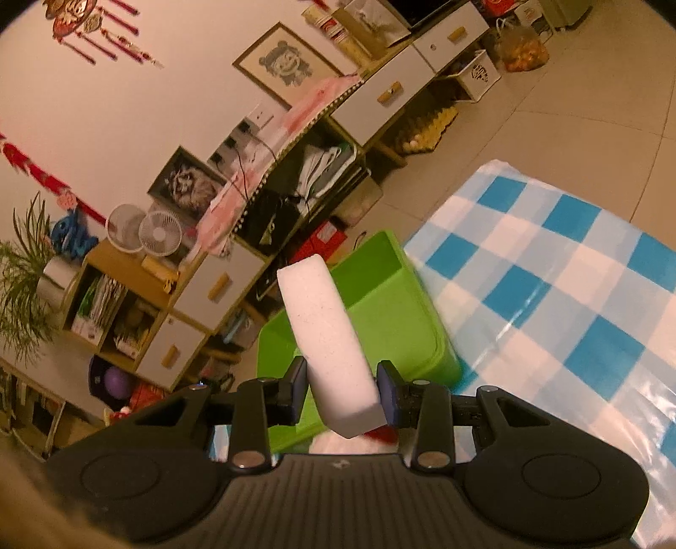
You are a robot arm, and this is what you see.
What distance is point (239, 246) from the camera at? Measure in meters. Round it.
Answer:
1.08 meters
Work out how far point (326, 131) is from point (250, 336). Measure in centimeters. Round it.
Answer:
89 centimeters
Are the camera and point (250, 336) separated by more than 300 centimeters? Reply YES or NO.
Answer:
NO
